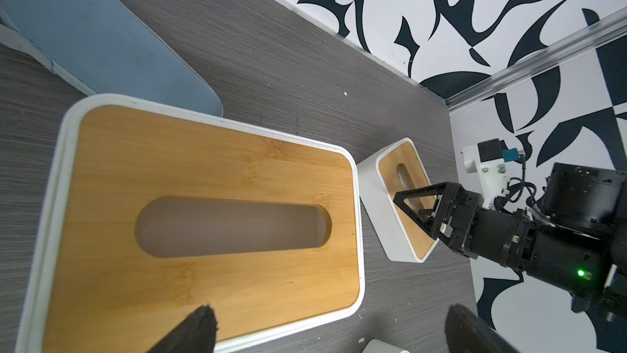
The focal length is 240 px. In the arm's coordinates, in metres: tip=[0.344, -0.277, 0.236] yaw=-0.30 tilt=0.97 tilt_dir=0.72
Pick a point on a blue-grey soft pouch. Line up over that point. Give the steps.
Blue-grey soft pouch: at (67, 21)
Spot straight below the gripper: (260, 302)
Error right in the image ≈ -0.143 m
Error up in the image ≈ 0.203 m
Image right, in the arm's axes = (cos(yaw), sin(yaw)) = (cos(-0.30), sin(-0.30)) = (0.955, -0.296)
Image up, in the arm's axes = (-sin(yaw), cos(yaw)) = (0.296, 0.955)
Move = error right × image right + error up × image up = -0.143 × (0.955, -0.296) + 0.203 × (0.296, 0.955) = (-0.076, 0.236) m
New position = tip + move = (0.344, -0.277) + (-0.076, 0.236) = (0.268, -0.041) m
Distance to move = √((-0.076)² + 0.236²) = 0.248 m
Already lined up (within 0.02 m)? 0.248 ≥ 0.02, so no
